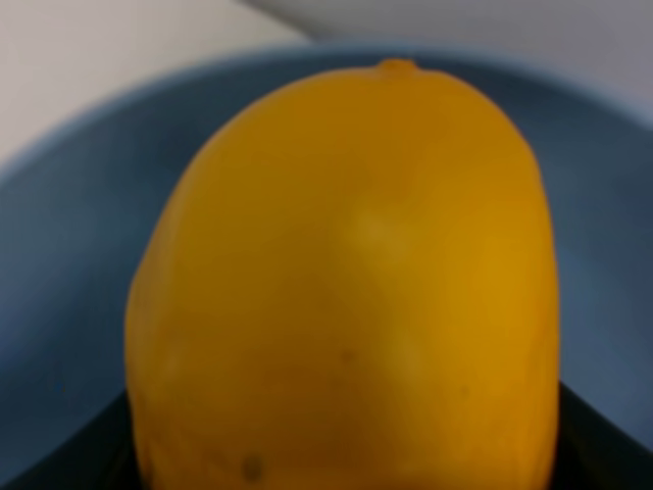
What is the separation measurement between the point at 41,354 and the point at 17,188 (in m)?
0.050

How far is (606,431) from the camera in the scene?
0.102m

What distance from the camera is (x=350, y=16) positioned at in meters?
0.219

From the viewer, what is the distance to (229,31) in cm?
26.1

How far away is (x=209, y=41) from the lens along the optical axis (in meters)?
0.260

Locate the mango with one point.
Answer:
[347,277]

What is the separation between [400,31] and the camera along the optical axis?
0.690 ft

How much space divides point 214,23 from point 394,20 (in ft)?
0.299

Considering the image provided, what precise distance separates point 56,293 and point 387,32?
137mm

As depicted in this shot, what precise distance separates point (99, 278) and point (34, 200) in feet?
0.104

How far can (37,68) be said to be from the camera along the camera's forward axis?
10.21 inches

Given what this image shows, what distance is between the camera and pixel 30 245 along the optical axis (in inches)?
6.01

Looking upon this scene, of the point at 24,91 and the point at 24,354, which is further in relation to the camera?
the point at 24,91

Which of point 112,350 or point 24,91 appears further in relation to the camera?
point 24,91

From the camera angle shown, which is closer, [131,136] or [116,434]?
[116,434]

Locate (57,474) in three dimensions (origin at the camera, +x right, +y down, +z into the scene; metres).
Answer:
(-0.039, 0.033, 0.091)

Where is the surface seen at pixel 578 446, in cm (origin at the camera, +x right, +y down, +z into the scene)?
(4.4, 3.4, 10.8)

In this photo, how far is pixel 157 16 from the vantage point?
0.876ft
